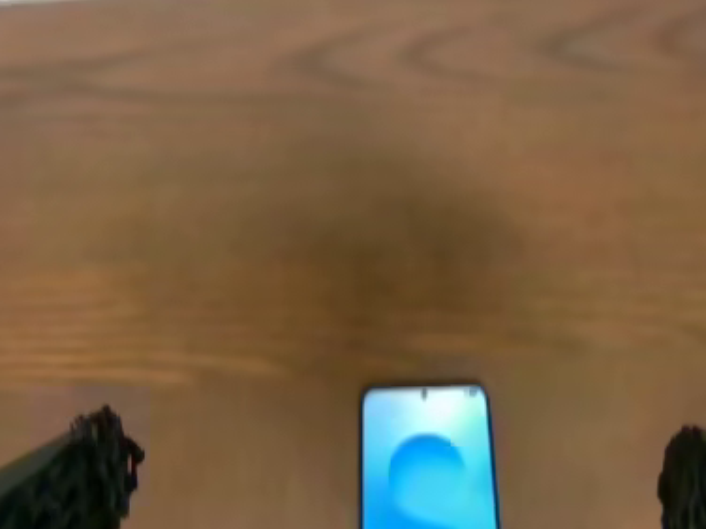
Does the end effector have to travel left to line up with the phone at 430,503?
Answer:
nope
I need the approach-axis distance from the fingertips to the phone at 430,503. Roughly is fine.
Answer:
16 cm from the fingertips.
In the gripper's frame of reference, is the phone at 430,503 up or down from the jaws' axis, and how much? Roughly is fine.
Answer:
You'd move 20 cm down.
